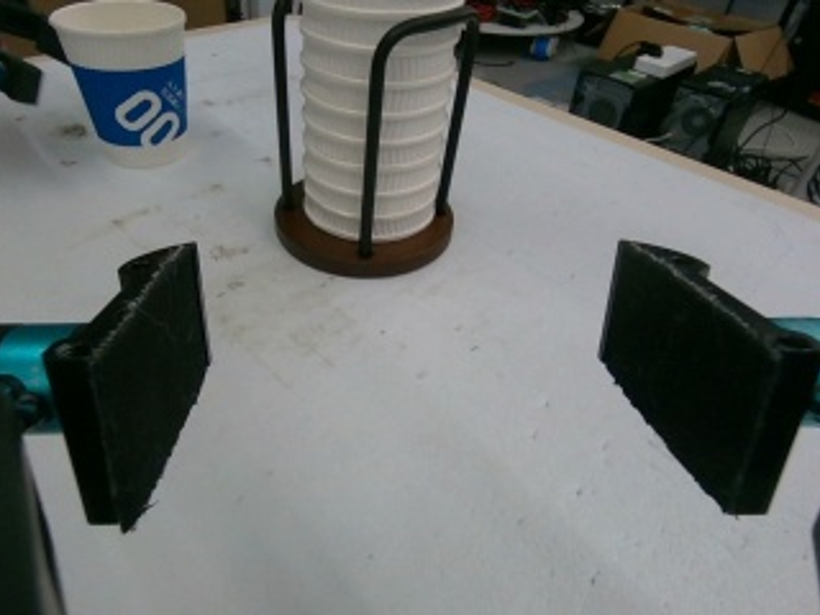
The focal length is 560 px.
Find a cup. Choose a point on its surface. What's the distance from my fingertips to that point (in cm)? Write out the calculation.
Where the fingertips would meet: pixel (405, 339), depth: about 11.2 cm
Cup: pixel (121, 37), depth: about 32.2 cm
Forward = object depth - fingertip depth = 32.2 - 11.2 = 21.0 cm
Right of the fingertips: about -14.8 cm
Down from the fingertips: about -16.3 cm
Straight-line distance = sqrt(forward^2 + right^2 + down^2) = sqrt(21.0^2 + (-14.8)^2 + (-16.3)^2) = 30.4 cm
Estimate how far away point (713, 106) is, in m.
1.47
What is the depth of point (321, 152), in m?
0.29
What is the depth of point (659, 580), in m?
0.19
